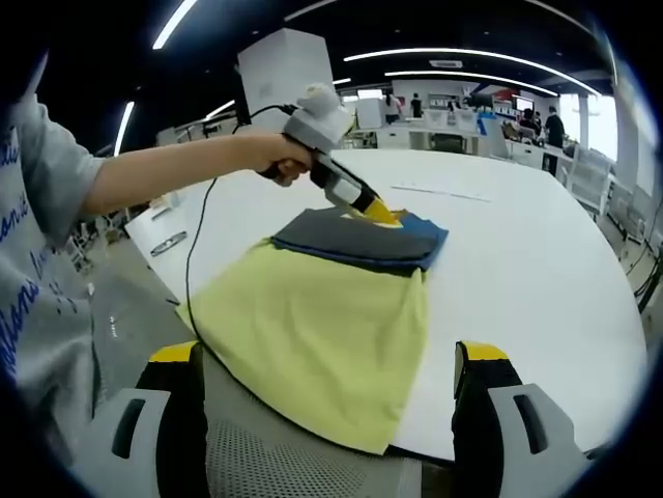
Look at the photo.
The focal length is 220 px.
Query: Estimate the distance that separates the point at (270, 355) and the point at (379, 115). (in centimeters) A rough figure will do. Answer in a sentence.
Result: The point at (379, 115) lies at a distance from the point at (270, 355) of about 262 cm.
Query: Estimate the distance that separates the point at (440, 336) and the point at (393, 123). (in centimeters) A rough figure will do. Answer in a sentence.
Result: The point at (393, 123) lies at a distance from the point at (440, 336) of about 299 cm.
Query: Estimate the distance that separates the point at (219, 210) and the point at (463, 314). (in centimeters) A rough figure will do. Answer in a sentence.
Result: The point at (463, 314) lies at a distance from the point at (219, 210) of about 79 cm.
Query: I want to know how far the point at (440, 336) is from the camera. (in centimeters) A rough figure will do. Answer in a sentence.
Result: From the lens, the point at (440, 336) is about 21 cm away.
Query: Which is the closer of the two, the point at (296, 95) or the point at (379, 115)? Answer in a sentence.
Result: Looking at the point at (296, 95) and the point at (379, 115), the camera sits closer to the point at (379, 115).
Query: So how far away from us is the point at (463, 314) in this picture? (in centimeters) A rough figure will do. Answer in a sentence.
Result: Seen from the camera, the point at (463, 314) lies at a depth of 23 cm.
